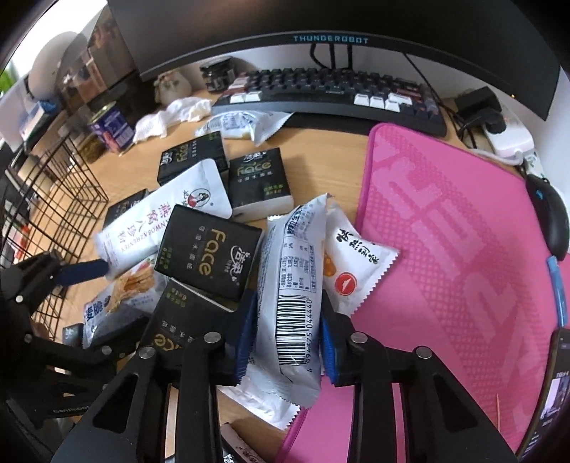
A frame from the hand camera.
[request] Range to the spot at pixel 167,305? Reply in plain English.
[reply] The spot at pixel 167,305 has a depth from the camera of 112 mm.
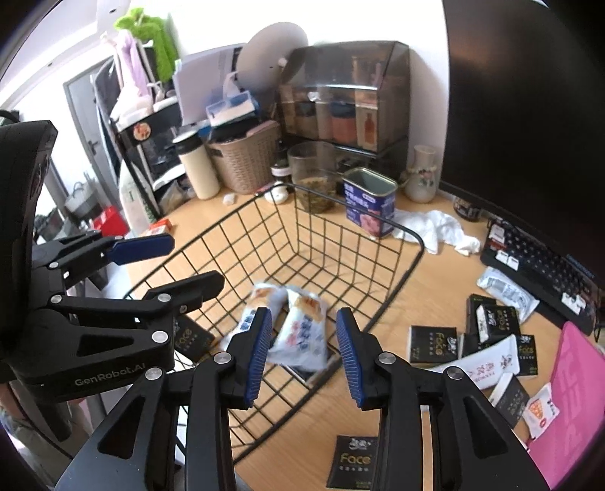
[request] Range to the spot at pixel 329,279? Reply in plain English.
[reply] The spot at pixel 329,279 has a depth from the camera of 333 mm.
